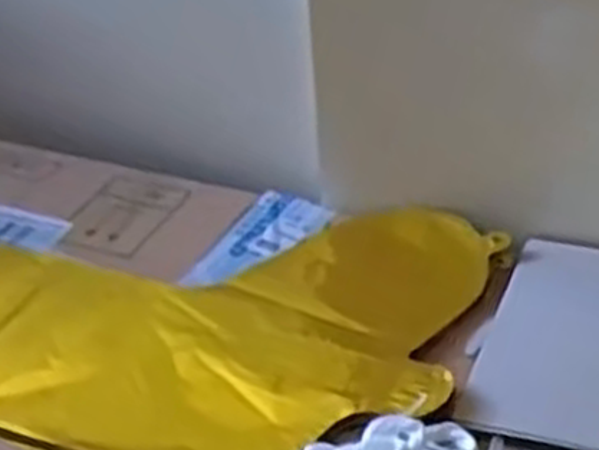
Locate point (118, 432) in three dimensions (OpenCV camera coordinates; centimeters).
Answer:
(-8.8, 10.2, 55.6)

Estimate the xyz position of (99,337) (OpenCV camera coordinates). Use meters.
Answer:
(-0.104, 0.061, 0.608)

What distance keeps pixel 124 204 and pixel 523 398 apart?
11.73 inches

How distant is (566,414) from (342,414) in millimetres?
113

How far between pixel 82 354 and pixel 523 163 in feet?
1.00

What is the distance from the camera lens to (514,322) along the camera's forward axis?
0.60 m

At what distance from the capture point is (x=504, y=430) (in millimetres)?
535

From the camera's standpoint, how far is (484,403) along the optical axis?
547mm

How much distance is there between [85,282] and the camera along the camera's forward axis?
2.128 feet

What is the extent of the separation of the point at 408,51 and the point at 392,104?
34mm

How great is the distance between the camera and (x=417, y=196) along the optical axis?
715 mm

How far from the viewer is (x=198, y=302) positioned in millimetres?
624

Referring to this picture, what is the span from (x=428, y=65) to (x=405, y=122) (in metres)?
0.04

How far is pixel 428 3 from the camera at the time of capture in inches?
26.99

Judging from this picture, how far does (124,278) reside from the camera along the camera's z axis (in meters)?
0.65

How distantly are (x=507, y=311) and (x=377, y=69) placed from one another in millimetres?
176

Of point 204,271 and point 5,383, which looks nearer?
point 5,383

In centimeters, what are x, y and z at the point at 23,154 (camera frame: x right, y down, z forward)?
(-17.8, -4.4, 77.2)

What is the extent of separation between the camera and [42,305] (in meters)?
0.64
